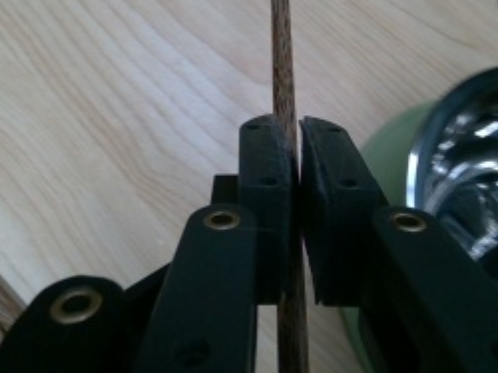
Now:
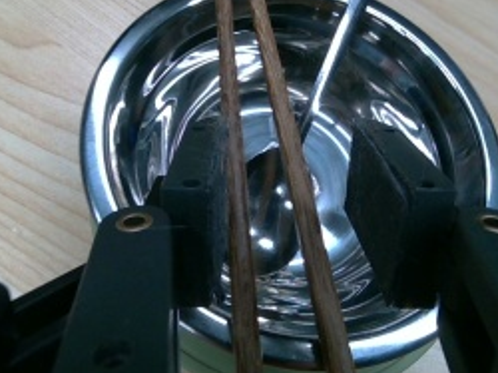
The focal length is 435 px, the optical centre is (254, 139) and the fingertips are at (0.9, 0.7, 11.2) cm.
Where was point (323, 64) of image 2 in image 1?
out of view
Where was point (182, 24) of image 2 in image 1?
[479, 99]
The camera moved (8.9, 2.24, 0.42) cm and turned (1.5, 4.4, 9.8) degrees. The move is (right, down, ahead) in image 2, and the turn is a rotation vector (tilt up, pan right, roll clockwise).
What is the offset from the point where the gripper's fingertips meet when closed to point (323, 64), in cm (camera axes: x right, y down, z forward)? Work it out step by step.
Same point in image 1: out of view, so can't triangulate
Depth by eye ≈ 17.4 cm
Right of the camera = (x - centre x) * depth / focal length = (323 - 254) * 17.4 / 435 = 2.8 cm
Down from the camera = (y - centre y) * depth / focal length = (64 - 139) * 17.4 / 435 = -3.0 cm
From the fingertips = (right, down, depth) - fingertips = (2.8, -3.0, 17.4) - (0.9, 0.7, 11.2) = (1.9, -3.7, 6.2) cm
Is that point where the fingertips would close? no
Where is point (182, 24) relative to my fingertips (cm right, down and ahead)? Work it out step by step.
Same point in image 1: (479, 99)
Lens distortion: small
With the camera's turn undone = (479, 99) rotated by (-1.5, -4.4, -9.8) degrees = (429, 78)
Shift in x = 429 - 182 = 247 px
Pixels from centre = 429 - 254 = 175 px
Depth = (focal length * move right - pixels from centre * move ahead) / shift = (435 * 8.9 - 175 * 0.42) / 247 = (3871.5 - 73.5) / 247 = 3798 / 247 = 15.4 cm
Right of the camera = (x - centre x) * depth / focal length = (182 - 254) * 15.4 / 435 = -2.5 cm
Down from the camera = (y - centre y) * depth / focal length = (24 - 139) * 15.4 / 435 = -4.1 cm
From the fingertips = (right, down, depth) - fingertips = (-2.5, -4.1, 15.4) - (0.9, 0.7, 11.2) = (-3.4, -4.8, 4.2) cm
Is that point where the fingertips would close? no
